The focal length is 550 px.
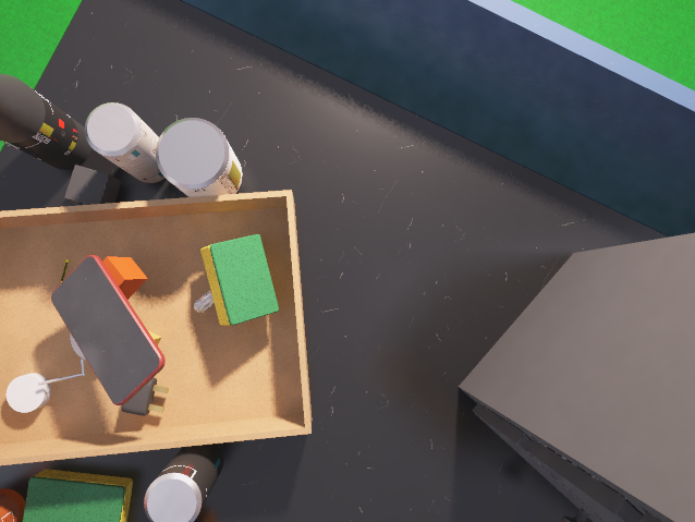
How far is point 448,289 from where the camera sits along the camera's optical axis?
67.5 centimetres

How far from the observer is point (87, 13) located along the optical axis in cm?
66.9

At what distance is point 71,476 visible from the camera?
0.617m

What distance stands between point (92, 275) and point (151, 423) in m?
0.190

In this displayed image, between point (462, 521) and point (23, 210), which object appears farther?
point (462, 521)

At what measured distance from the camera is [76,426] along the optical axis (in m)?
0.635

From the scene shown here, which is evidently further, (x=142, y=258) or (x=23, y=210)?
(x=142, y=258)

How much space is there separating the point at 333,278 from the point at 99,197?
0.923 ft

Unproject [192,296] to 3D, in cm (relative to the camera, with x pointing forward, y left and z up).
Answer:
(65.2, 18.4, -4.2)

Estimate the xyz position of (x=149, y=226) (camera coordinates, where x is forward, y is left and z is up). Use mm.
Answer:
(654, 235, 42)

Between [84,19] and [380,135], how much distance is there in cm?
38.7

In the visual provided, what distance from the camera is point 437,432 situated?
2.174ft

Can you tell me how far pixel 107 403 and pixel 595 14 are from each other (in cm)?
141.1

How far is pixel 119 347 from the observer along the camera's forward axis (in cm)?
55.5

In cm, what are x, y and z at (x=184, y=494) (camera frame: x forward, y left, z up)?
(51.1, 15.1, -21.6)

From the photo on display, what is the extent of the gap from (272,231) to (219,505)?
12.83 inches

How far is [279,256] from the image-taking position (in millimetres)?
661

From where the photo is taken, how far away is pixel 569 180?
87.7cm

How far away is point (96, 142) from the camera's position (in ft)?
1.729

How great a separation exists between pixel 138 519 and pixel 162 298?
255mm
